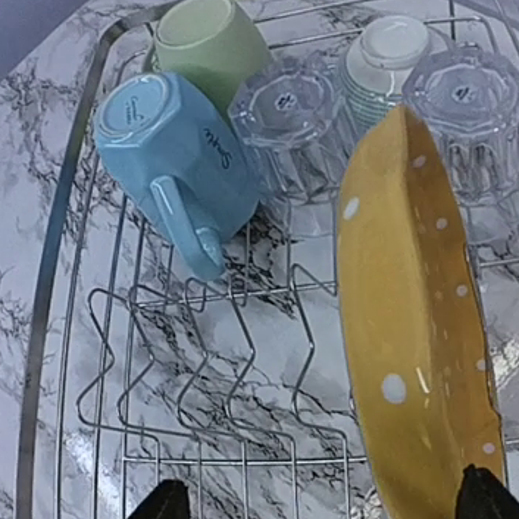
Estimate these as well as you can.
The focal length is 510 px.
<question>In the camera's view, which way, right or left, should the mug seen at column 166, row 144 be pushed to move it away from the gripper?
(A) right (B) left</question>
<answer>B</answer>
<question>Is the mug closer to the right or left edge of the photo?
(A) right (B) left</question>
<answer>B</answer>
